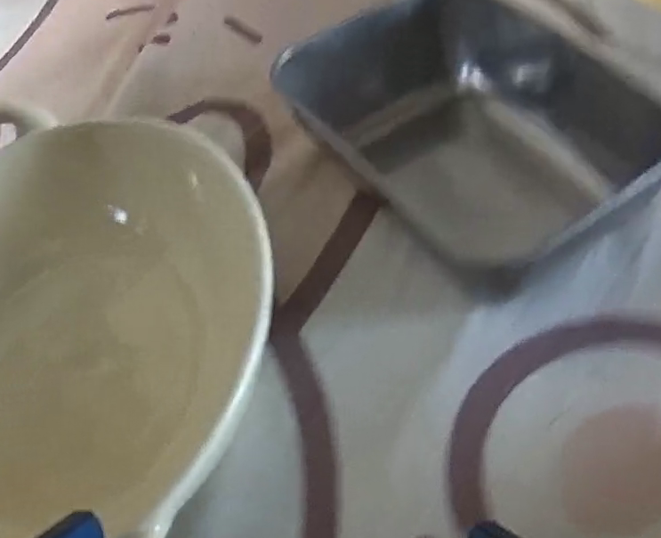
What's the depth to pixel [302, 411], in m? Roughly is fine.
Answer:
0.22
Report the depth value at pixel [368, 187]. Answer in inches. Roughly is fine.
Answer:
11
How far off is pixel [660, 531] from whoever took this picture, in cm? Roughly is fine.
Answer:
17
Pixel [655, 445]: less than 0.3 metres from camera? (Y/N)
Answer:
Y.
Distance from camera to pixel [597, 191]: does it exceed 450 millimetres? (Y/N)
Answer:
N.
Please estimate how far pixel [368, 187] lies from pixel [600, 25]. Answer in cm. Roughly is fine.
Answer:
17
